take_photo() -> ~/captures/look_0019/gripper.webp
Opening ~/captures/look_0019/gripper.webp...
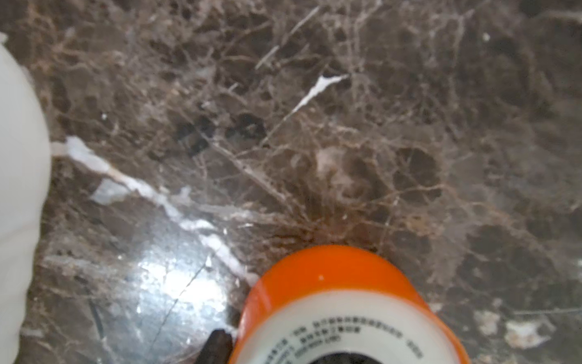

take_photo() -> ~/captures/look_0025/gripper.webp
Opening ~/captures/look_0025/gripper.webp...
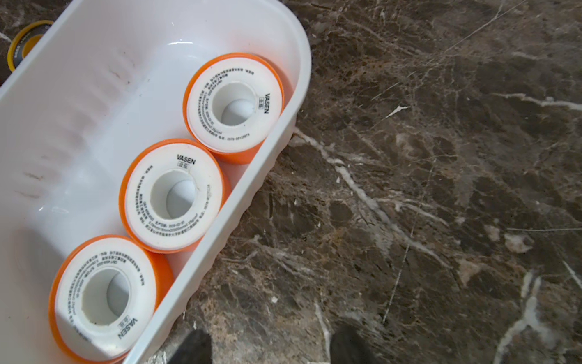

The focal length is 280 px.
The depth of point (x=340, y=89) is 0.22 metres.
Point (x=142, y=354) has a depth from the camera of 0.12 metres.
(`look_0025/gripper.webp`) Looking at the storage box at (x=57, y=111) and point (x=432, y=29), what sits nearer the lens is the storage box at (x=57, y=111).
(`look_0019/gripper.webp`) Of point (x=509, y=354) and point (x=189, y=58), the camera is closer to point (x=189, y=58).
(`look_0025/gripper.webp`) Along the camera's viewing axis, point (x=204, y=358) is 0.09 metres out.
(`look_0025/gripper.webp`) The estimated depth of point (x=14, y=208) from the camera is 0.19 metres.
